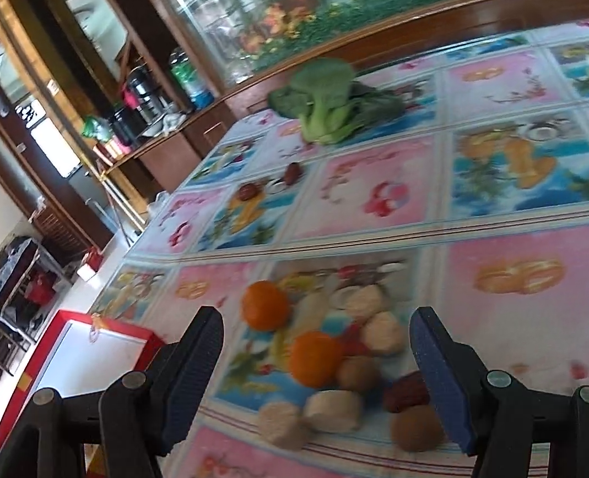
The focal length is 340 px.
How far does the camera sit from the red date at pixel (405,392) (inches)? Use a full sentence.
Answer:
From the lens, the red date at pixel (405,392) is about 5.6 in away.
Could you estimate how much farther the green leafy vegetable at pixel (328,100) is from the camera than the brown fruit at pixel (416,428) (inches)? Use a full sentence.
Answer:
The depth offset of the green leafy vegetable at pixel (328,100) relative to the brown fruit at pixel (416,428) is 9.5 in.
Distance of the red date at pixel (405,392) relative to the flowered tablecloth at pixel (540,290) (inches)? Use a full sentence.
Answer:
The red date at pixel (405,392) lies at a distance from the flowered tablecloth at pixel (540,290) of about 3.6 in.
Quick one: depth of the flowered tablecloth at pixel (540,290) (inches)? Use a full sentence.
Answer:
The scene depth at the flowered tablecloth at pixel (540,290) is 5.8 in.
Tell me how far into the scene the surface at (106,300) sits, measured from the camera. Use inches. Use a full sentence.
Answer:
The distance from the camera to the surface at (106,300) is 16.1 in.
Which is nearest the camera out of the surface at (297,455) and the surface at (297,77)? Use a full sentence.
Answer:
In the comparison between the surface at (297,455) and the surface at (297,77), the closer to the camera is the surface at (297,455).
